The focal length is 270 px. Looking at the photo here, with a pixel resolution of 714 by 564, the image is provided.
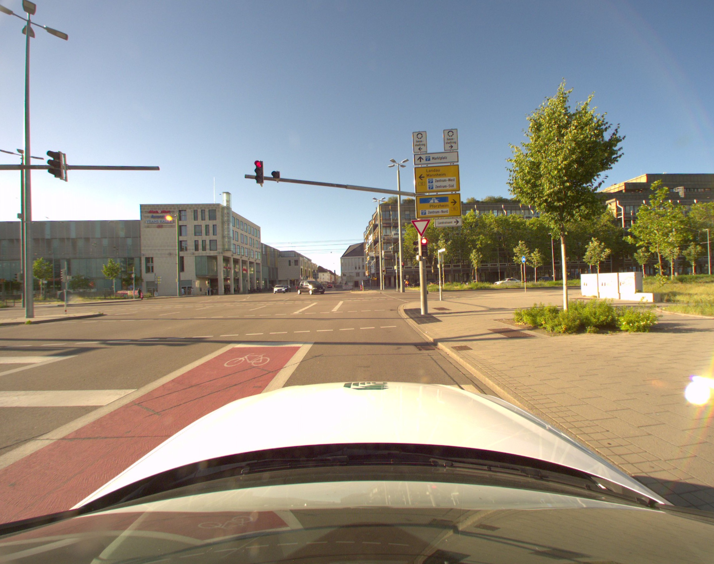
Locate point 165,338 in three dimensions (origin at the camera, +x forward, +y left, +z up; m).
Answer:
(7.62, 5.62, -1.63)

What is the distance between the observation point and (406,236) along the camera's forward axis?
66153mm

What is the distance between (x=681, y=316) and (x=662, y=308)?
1.86 metres

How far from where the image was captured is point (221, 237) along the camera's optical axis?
206ft

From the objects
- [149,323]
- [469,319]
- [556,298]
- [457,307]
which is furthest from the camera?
[556,298]

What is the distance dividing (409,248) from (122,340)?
54.1m

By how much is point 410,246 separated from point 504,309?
57.8 m

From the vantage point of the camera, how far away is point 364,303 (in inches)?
702

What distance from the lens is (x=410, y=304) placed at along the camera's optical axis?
53.5 ft

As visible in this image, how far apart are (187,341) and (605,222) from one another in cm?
8302

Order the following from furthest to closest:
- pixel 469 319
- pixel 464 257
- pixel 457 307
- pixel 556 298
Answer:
pixel 464 257
pixel 556 298
pixel 457 307
pixel 469 319

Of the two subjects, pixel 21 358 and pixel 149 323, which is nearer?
pixel 21 358

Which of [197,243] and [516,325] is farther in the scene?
[197,243]

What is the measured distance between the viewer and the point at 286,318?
1148 centimetres

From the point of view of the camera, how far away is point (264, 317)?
11.6m

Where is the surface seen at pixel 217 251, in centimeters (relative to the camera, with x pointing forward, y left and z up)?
(6180, 3349, 652)

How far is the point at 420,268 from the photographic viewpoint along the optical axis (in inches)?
2632

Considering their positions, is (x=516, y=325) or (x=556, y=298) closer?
(x=516, y=325)

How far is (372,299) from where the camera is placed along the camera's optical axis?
21659mm

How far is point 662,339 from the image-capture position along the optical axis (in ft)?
17.4

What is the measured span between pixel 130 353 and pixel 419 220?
34.0ft

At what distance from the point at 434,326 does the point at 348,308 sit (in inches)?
290

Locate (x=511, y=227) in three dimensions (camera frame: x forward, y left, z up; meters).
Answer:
(56.40, -31.66, 11.06)
